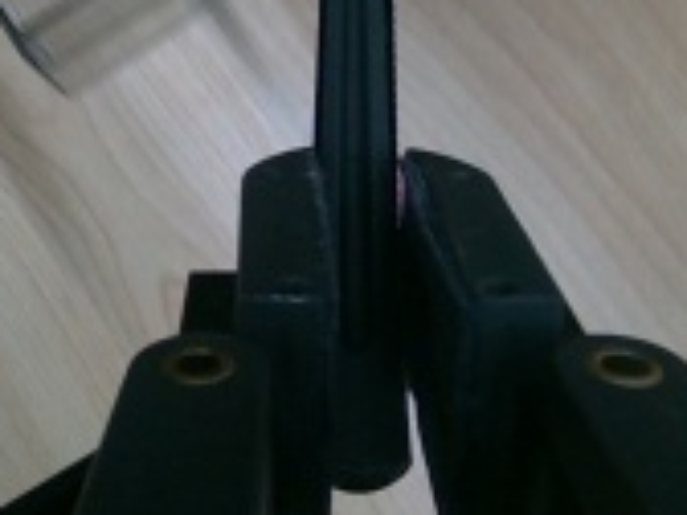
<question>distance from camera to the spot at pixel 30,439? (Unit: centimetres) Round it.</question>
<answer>Close to 23 cm.</answer>
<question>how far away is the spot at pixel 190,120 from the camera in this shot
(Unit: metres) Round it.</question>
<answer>The spot at pixel 190,120 sits about 0.24 m away.</answer>
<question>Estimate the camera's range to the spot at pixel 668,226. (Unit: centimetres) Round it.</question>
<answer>26 cm, roughly.</answer>
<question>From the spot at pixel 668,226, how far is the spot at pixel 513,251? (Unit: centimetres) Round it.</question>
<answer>20 cm or so.</answer>
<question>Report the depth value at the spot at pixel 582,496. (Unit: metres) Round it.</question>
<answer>Looks like 0.07 m.</answer>
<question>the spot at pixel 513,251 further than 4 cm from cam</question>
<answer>Yes.</answer>
